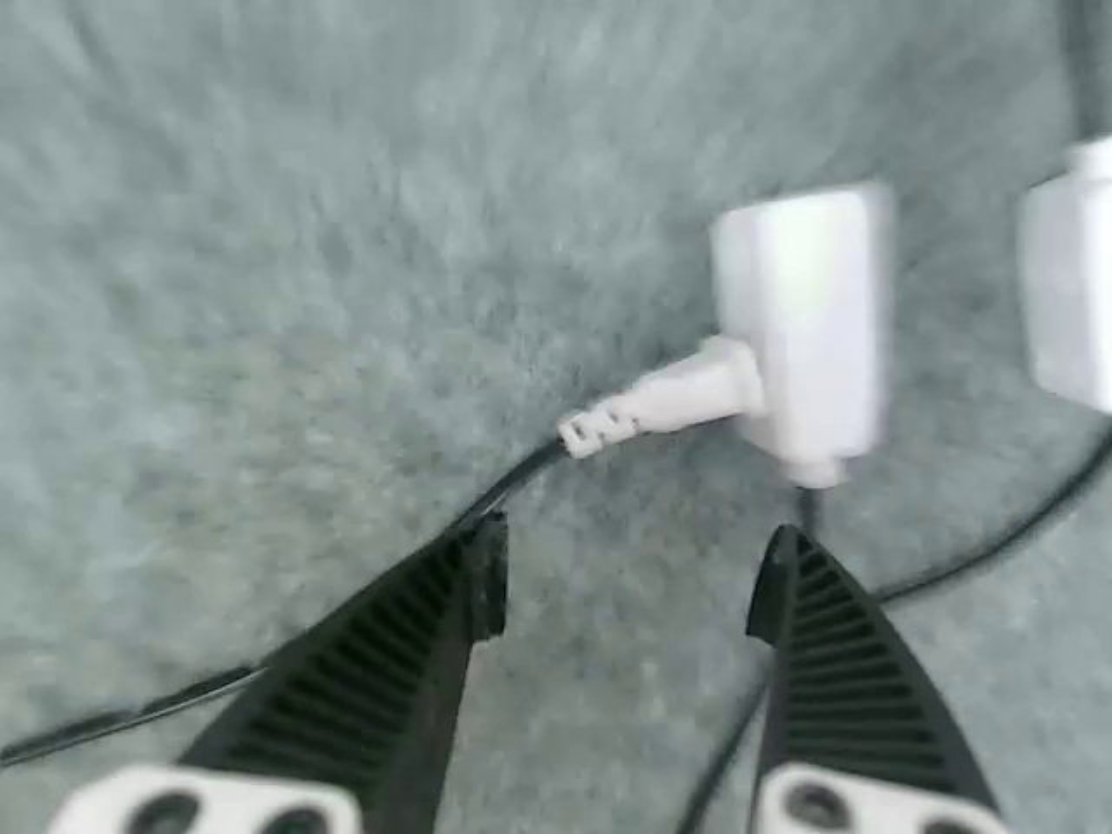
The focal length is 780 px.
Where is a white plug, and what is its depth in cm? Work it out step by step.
Pixel: (669, 400)
Opposite edges: (562, 417), (758, 371)
Span in the image = √((758 − 562)² + (417 − 371)²) = 201 px
Actual span ≈ 4.1 cm
Distance from the camera = focal length × actual span ÷ span in the image = 780 × 4.1 ÷ 201 = 15.9 cm
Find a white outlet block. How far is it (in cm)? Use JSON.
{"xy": [808, 320], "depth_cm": 14.3}
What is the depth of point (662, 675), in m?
0.19
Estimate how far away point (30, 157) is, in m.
0.13
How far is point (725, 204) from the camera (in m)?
0.16
